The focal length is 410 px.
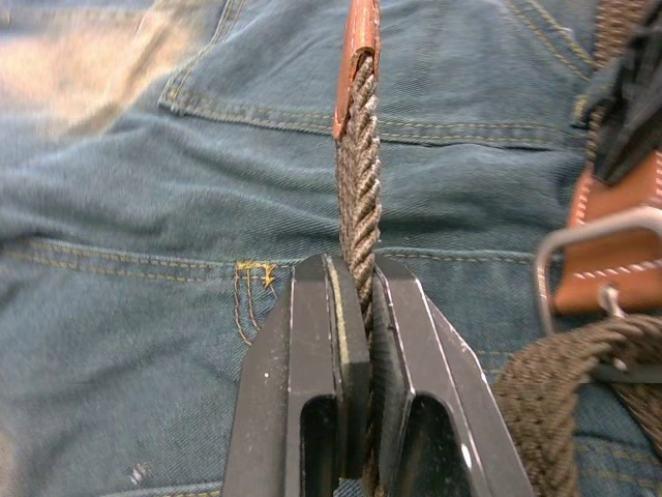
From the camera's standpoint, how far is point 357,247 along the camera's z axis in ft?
0.267

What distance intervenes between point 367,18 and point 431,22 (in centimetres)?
13.1

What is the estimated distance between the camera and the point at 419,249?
146 millimetres

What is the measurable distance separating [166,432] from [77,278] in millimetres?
78

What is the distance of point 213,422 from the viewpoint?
14.2cm

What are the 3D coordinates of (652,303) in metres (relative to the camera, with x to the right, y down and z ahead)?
(0.083, 0.015, 0.103)

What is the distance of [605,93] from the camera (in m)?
0.143

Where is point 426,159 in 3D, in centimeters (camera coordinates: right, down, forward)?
(3.9, -3.4, 16.3)

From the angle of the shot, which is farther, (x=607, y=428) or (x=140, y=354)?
(x=140, y=354)

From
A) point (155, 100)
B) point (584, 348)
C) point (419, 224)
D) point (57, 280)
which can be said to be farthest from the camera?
point (155, 100)

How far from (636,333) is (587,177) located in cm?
6.0

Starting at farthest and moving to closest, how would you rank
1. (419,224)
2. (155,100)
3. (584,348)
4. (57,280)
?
(155,100)
(57,280)
(419,224)
(584,348)

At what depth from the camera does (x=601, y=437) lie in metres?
0.113

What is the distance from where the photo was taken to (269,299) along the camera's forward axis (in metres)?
0.152

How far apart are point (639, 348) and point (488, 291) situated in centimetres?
4.5

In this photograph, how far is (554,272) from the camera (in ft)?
0.435

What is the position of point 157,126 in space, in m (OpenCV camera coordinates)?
(-0.081, -0.057, 0.195)

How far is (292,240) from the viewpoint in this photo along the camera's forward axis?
0.158 metres

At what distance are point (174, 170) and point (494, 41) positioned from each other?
0.155 meters

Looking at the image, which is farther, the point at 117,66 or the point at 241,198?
the point at 117,66

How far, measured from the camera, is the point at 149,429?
146 millimetres

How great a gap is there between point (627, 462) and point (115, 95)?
0.891 feet
